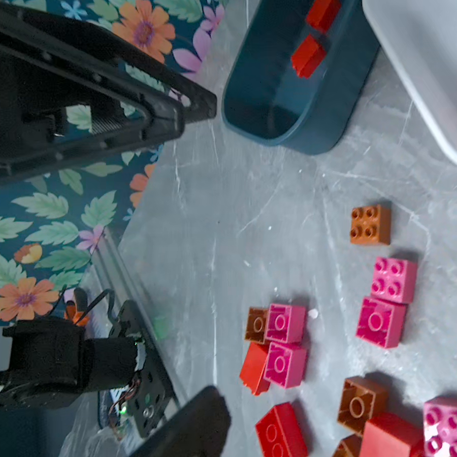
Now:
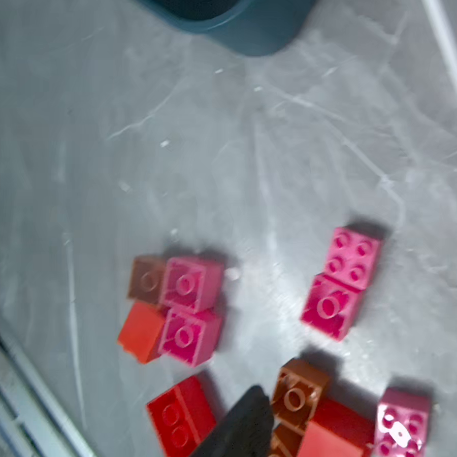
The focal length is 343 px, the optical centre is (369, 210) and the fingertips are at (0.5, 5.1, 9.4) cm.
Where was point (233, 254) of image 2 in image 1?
[313, 298]
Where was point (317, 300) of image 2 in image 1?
[367, 317]
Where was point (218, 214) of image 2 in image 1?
[302, 270]
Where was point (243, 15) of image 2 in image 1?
[302, 125]
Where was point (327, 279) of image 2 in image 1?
[373, 297]
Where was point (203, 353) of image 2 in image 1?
[293, 377]
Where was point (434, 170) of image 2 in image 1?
[449, 198]
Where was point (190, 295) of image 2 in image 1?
[283, 330]
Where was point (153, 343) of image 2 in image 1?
[261, 374]
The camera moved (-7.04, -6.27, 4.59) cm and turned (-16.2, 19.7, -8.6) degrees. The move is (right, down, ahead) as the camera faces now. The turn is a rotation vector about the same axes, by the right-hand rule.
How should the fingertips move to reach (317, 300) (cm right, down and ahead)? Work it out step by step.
Match in image 1: (367, 317)
Lens distortion: small
Corrected for the turn = (367, 317) rotated by (16.2, -19.7, 8.6) degrees = (237, 209)
Parallax in y = 209 - 300 = -91 px
Pixels from centre = 209 - 210 = -1 px
Depth = (focal length * move down - pixels from centre * move ahead) / parallax = (343 * (-6.27) - (-1) * 4.59) / (-91) = (-2150.61 - (-4.59)) / (-91) = -2146.02 / (-91) = 23.6 cm
Right of the camera ~ -3.6 cm
Down from the camera ~ 5.8 cm
From the fingertips = (right, down, depth) - fingertips = (-3.6, 5.8, 23.6) - (0.5, 5.1, 9.4) = (-4.1, 0.7, 14.2) cm
Between the fingers? no
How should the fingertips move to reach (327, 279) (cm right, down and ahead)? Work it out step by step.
Match in image 1: (373, 297)
Lens distortion: small
Corrected for the turn = (373, 297) rotated by (16.2, -19.7, 8.6) degrees = (246, 190)
Parallax in y = 190 - 279 = -89 px
Pixels from centre = 190 - 210 = -20 px
Depth = (focal length * move down - pixels from centre * move ahead) / parallax = (343 * (-6.27) - (-20) * 4.59) / (-89) = (-2150.61 - (-91.8)) / (-89) = -2058.81 / (-89) = 23.1 cm
Right of the camera ~ -2.8 cm
Down from the camera ~ 4.3 cm
From the fingertips = (right, down, depth) - fingertips = (-2.8, 4.3, 23.1) - (0.5, 5.1, 9.4) = (-3.3, -0.8, 13.7) cm
Between the fingers? no
